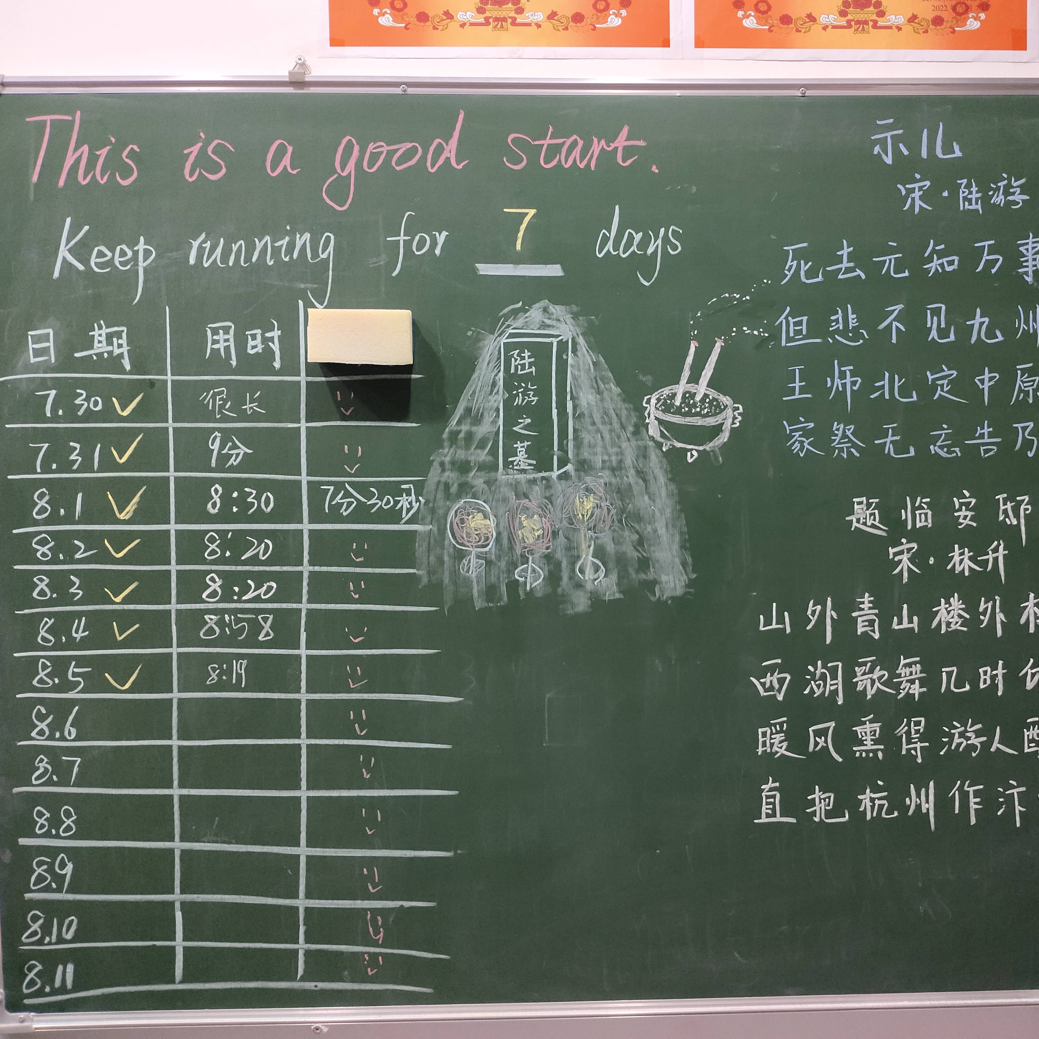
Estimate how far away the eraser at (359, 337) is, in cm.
92.2
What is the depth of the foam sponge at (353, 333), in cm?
92.2
